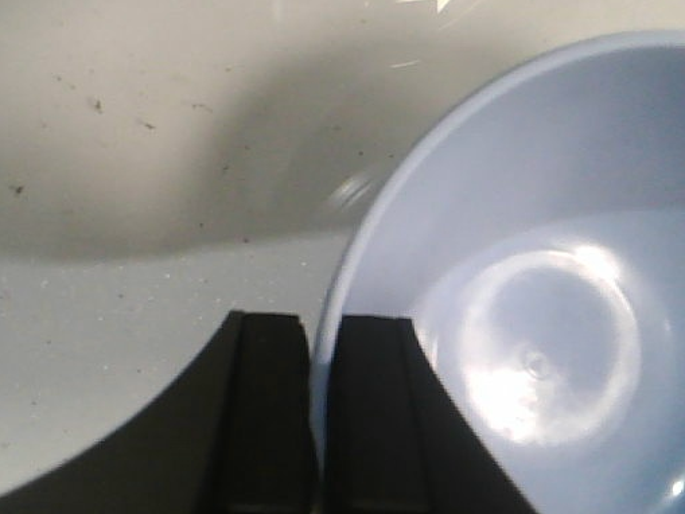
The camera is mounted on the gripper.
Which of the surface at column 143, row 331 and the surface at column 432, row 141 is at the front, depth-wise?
The surface at column 432, row 141

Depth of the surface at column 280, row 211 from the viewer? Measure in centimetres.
Approx. 17.1 cm

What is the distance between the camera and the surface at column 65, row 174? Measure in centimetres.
Approx. 16.4 cm

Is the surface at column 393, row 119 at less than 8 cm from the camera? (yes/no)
No

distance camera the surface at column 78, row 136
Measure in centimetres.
Approx. 16.4 cm

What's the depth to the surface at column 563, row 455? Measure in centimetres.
Approx. 17.0 cm

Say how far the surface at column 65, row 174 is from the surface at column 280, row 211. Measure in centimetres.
Approx. 5.5 cm

